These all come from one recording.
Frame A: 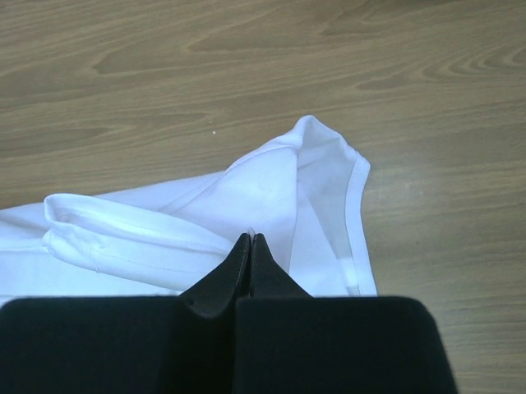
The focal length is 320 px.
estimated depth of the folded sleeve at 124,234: 21.6 centimeters
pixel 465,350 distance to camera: 26.3 centimeters
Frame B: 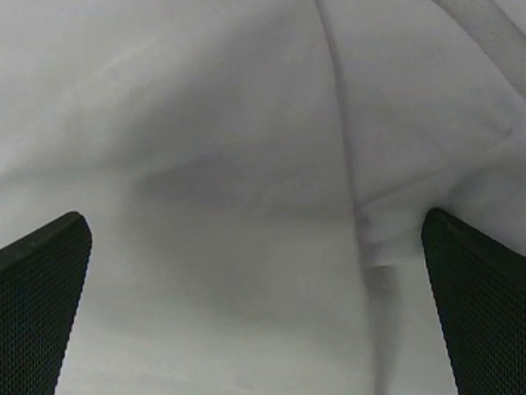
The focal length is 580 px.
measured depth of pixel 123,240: 17.9 centimeters
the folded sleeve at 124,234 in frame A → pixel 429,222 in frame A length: 24.3 centimeters
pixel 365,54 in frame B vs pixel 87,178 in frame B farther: pixel 87,178 in frame B
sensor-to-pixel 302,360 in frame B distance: 18.0 centimeters
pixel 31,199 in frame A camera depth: 34.3 centimeters
